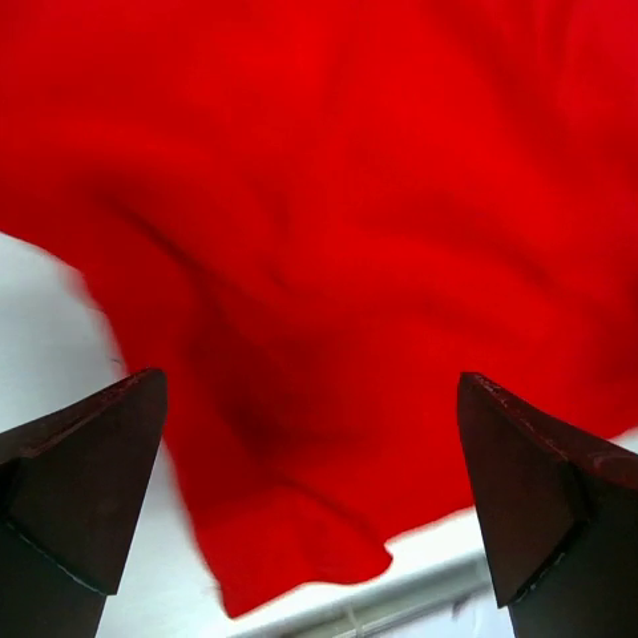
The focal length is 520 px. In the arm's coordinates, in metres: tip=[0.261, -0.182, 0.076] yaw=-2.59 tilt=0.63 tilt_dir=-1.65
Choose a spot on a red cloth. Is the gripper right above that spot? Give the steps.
Red cloth: pixel (324, 206)
Where the gripper would land: (250, 309)
Gap right in the image ~ 0.031 m
Gap up in the image ~ 0.039 m
Image right, in the arm's axes = (cos(yaw), sin(yaw)) = (cos(-2.59), sin(-2.59)) = (-0.852, -0.524)
Image up, in the arm's axes = (-sin(yaw), cos(yaw)) = (0.524, -0.852)
Move = gap right * image right + gap up * image up = 0.031 * (-0.852, -0.524) + 0.039 * (0.524, -0.852) = (-0.006, -0.049) m
Goal = tip + move = (0.261, -0.182) + (-0.006, -0.049) = (0.255, -0.231) m
Distance to move = sqrt((-0.006)**2 + (-0.049)**2) = 0.049 m
Lined up (within 0.02 m)? 0.049 >= 0.02, so no
